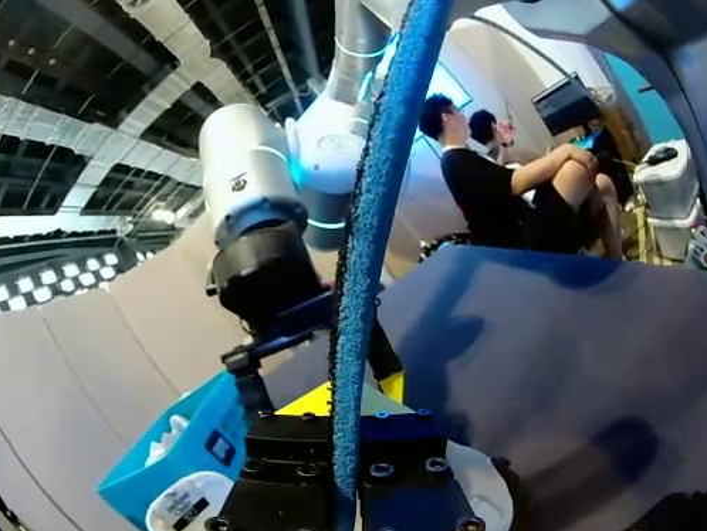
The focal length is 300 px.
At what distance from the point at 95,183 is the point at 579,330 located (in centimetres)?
687.1

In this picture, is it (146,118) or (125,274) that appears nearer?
(125,274)

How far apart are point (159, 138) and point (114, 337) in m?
4.881

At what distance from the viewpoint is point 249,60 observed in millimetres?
4554

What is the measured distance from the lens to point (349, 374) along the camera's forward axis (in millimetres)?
60

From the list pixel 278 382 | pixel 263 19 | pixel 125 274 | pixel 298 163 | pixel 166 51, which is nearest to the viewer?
pixel 298 163

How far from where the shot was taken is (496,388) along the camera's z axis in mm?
283

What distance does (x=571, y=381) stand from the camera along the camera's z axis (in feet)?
0.699

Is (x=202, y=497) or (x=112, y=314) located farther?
(x=112, y=314)

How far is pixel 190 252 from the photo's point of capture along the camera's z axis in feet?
8.000

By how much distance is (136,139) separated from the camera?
422.8cm

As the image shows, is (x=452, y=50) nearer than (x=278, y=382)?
No

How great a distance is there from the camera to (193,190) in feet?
21.494

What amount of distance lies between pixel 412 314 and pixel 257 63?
6.162 metres

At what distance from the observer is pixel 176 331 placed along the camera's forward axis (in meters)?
2.180

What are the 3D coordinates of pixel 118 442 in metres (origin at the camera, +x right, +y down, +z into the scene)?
(-1.507, 1.140, 1.229)

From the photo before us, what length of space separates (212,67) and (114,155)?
8.157 feet

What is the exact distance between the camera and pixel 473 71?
1.887 m

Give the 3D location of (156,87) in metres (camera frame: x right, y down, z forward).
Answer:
(-3.312, -3.045, 3.616)

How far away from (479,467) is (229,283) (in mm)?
178

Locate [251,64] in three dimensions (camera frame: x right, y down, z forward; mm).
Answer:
(-1968, -3962, 4704)

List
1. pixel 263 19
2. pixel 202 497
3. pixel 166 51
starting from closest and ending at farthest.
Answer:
pixel 202 497
pixel 166 51
pixel 263 19

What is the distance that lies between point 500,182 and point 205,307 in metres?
2.451
